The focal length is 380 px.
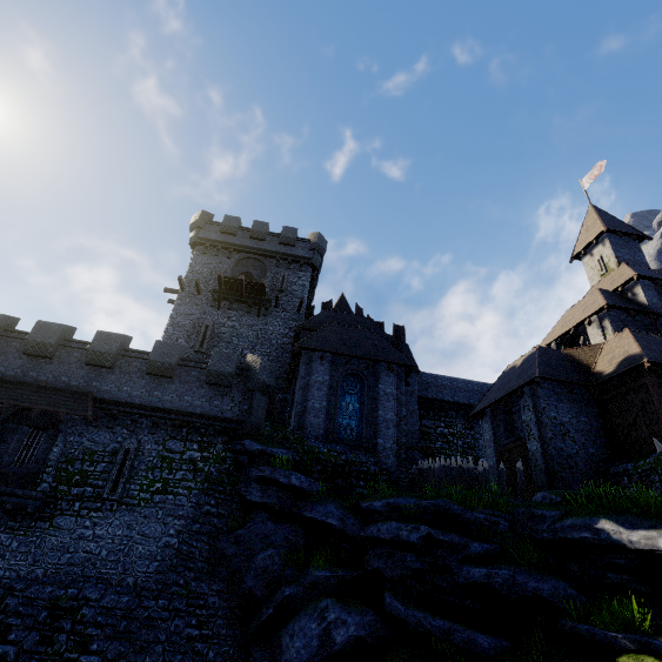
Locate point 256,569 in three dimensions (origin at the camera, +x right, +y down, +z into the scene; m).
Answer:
(-2.95, 9.40, 14.97)

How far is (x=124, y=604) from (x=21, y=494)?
6.26 metres

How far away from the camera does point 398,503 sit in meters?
14.8

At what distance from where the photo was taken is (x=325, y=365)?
21.1 m

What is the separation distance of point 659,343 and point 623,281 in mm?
8267

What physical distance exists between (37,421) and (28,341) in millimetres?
3961

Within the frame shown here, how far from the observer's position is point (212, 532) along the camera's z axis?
644 inches

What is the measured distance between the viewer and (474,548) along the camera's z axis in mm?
12516

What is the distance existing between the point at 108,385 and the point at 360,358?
43.0 ft

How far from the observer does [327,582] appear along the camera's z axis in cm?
1408

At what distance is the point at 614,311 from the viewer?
78.9ft

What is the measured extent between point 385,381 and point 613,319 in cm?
1477

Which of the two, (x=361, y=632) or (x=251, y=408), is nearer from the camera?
(x=361, y=632)

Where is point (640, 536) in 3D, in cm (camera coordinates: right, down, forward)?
(806, 536, 1034)

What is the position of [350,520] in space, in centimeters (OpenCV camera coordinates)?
(77, 758, 1536)

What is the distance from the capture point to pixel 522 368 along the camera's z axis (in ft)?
73.0

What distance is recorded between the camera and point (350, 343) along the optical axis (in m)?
22.6

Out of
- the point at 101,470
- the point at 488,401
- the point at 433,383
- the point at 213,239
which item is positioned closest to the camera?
the point at 101,470

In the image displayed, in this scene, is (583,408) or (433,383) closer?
(583,408)

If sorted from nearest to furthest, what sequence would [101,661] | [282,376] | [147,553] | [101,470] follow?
[101,661] → [147,553] → [101,470] → [282,376]

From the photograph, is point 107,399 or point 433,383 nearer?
point 107,399

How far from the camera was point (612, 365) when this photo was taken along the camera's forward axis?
63.7 feet

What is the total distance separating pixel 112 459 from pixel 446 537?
1457 centimetres
